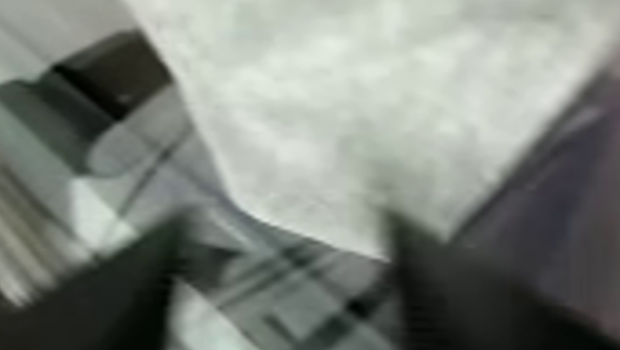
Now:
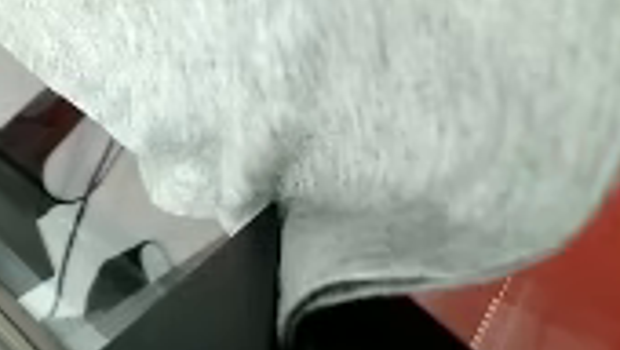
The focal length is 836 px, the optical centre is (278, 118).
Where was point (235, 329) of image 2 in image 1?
on the gripper
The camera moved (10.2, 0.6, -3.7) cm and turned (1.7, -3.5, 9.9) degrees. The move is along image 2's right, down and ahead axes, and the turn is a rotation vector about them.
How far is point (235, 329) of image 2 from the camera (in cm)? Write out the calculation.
In image 1: it moves with the camera, so can't triangulate
Depth by eye: about 11.1 cm
